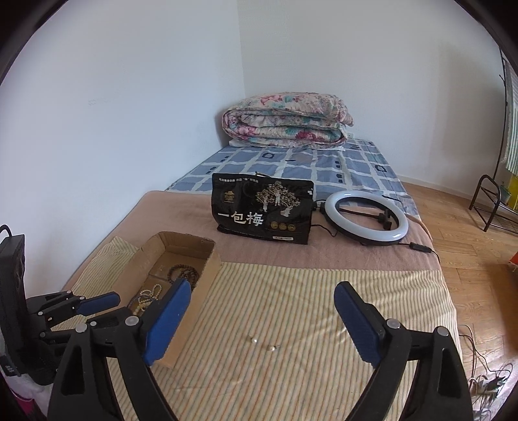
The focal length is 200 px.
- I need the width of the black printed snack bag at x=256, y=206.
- 14.6 cm
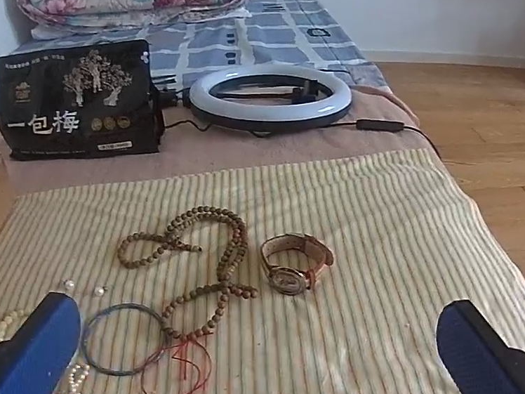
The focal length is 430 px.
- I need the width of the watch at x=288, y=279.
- 6.1 cm
